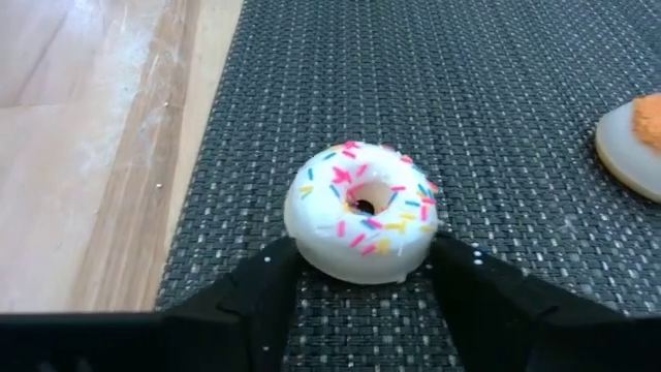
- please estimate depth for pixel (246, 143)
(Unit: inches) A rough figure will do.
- Pixel (246, 143) sits about 5 inches away.
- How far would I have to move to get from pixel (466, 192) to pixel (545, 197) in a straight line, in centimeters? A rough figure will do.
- My estimate is 3 centimeters.
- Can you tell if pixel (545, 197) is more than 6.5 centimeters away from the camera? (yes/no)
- yes
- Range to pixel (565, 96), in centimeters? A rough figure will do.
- I'd say 16 centimeters.
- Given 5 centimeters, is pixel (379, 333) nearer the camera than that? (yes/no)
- no
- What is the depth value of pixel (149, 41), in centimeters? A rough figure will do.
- 17 centimeters, roughly.
